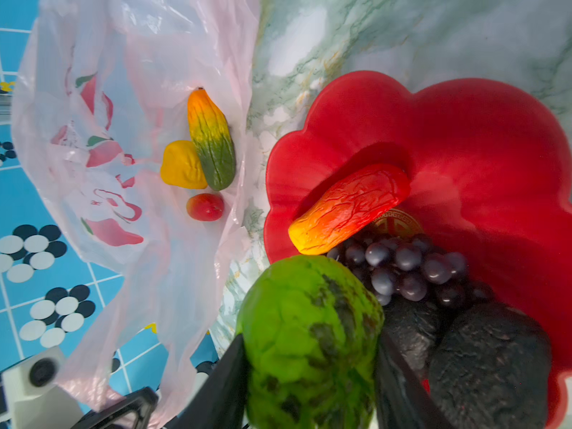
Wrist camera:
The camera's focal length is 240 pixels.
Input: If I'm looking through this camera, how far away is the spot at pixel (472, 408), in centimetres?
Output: 12.2cm
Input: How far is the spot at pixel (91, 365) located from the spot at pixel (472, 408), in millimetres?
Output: 276mm
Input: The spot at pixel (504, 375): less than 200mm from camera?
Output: yes
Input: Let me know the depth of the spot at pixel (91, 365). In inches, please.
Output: 8.4in
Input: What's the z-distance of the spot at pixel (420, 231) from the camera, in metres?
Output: 0.194m
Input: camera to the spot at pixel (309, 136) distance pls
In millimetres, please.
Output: 196mm
